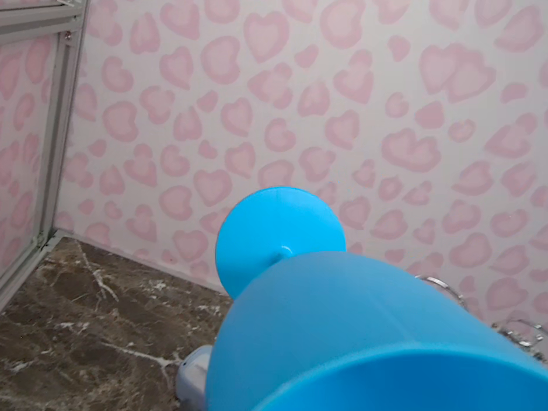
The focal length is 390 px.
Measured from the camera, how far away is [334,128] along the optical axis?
70.5 cm

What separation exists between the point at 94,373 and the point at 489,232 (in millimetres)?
720

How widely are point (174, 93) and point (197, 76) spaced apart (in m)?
0.05

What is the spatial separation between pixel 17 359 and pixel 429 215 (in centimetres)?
71.9

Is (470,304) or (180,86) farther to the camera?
(470,304)

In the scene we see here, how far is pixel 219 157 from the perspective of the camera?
2.340 ft

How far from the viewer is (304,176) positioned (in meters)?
0.74

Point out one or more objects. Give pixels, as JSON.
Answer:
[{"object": "bowl", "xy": [384, 394]}]

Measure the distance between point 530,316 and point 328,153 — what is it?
523mm

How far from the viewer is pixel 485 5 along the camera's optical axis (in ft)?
2.11

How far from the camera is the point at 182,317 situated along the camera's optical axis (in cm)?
69.0

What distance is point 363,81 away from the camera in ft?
2.22

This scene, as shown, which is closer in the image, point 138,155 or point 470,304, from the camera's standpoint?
point 138,155

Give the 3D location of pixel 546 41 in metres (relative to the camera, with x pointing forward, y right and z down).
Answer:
(0.672, 0.398, -0.231)

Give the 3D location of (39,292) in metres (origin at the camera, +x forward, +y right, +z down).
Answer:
(0.591, -0.387, 0.134)

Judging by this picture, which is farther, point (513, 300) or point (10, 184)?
point (513, 300)

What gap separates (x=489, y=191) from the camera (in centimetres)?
77.3

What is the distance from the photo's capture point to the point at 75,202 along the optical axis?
28.86 inches
